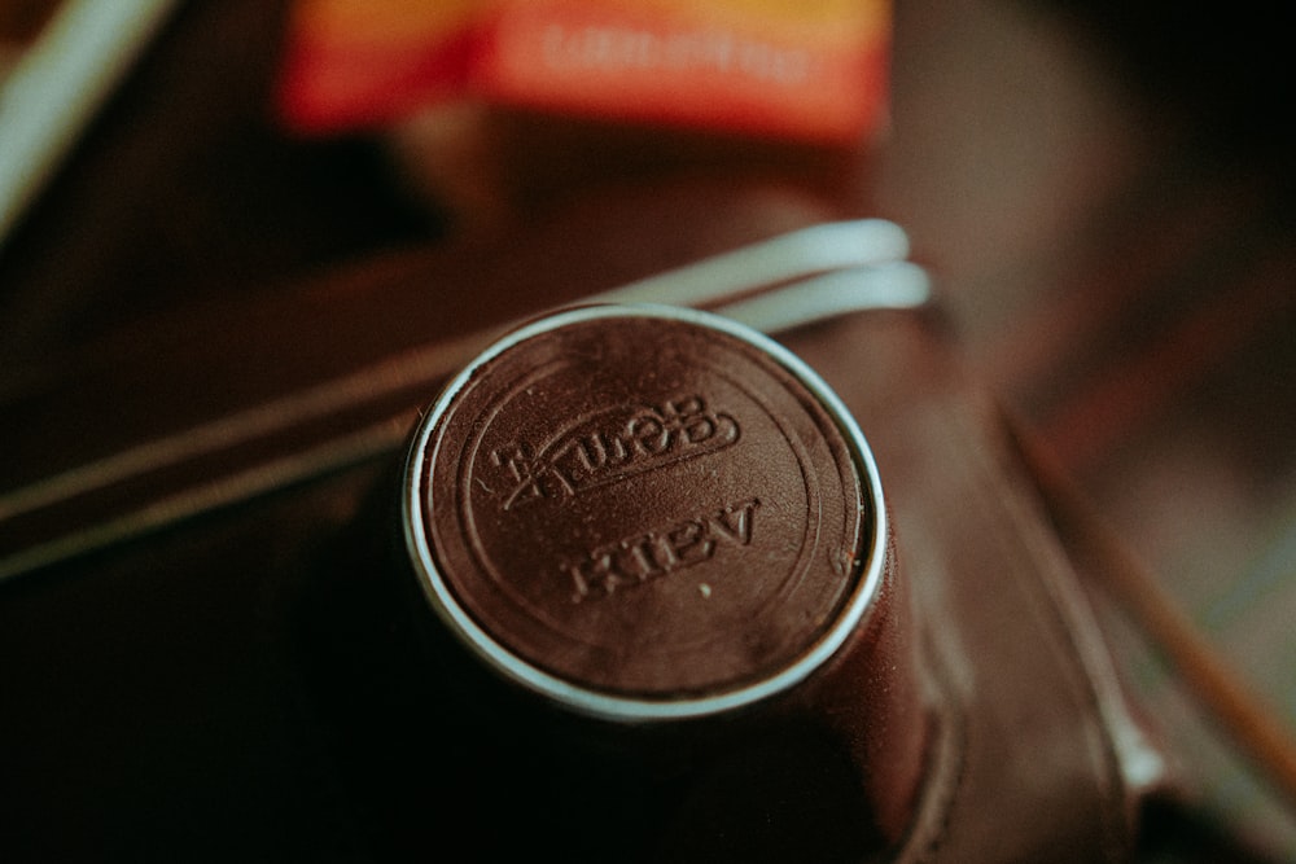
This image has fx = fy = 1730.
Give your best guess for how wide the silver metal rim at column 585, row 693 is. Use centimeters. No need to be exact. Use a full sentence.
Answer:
The true width of the silver metal rim at column 585, row 693 is 5 cm.
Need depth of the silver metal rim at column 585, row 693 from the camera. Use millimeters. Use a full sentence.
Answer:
The distance from the camera to the silver metal rim at column 585, row 693 is 188 mm.
